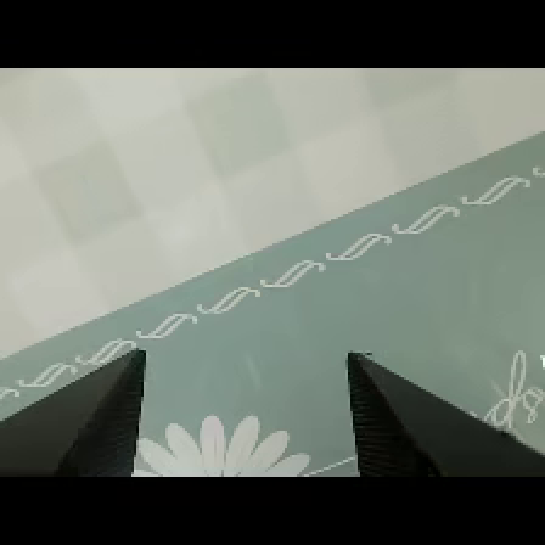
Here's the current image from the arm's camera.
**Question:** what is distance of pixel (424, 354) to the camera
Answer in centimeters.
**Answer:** Somewhere near 31 cm.

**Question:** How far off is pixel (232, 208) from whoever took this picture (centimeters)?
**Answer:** I'd say 28 cm.

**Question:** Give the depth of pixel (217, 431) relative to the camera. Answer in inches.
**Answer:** Close to 13 in.

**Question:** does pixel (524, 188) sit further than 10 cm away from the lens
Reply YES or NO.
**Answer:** YES.

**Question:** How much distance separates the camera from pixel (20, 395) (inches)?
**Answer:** Depth: 12 in.

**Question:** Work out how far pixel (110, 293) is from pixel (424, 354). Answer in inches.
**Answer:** I'd say 7 in.

